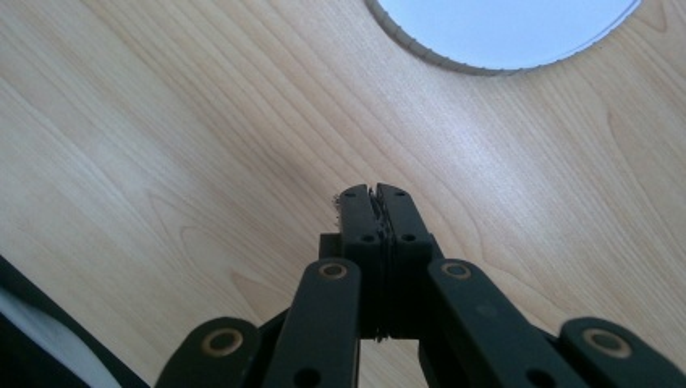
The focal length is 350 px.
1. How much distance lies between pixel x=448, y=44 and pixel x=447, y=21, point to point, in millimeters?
About 12 millimeters.
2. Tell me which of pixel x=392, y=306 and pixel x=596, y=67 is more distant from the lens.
Pixel x=596, y=67.
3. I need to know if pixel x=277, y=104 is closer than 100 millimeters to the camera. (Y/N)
N.
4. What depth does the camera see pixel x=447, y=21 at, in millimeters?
About 187 millimeters.
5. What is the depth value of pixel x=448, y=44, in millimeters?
About 187 millimeters.
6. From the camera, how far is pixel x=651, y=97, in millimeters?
About 200 millimeters.
